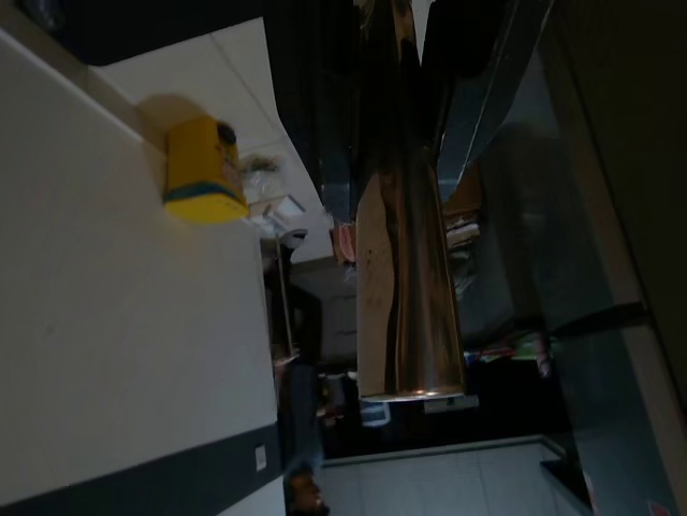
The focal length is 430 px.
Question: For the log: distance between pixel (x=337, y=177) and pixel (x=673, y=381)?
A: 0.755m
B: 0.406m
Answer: A: 0.755m

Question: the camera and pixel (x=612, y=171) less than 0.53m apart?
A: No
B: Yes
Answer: A: No

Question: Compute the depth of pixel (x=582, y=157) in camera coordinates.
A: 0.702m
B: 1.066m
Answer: A: 0.702m

